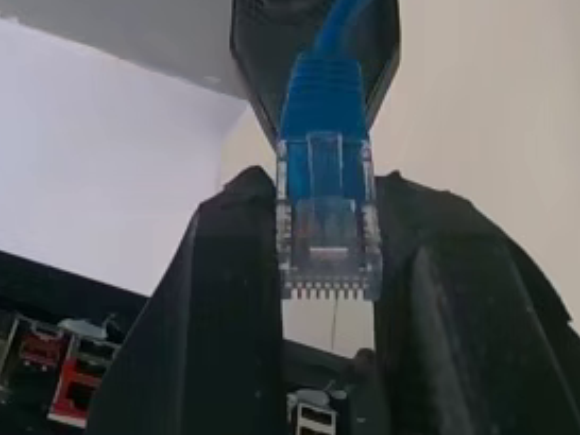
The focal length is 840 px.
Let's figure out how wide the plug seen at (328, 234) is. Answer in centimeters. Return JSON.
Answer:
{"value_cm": 1.0}
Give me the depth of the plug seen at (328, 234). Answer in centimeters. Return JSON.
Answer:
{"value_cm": 8.4}
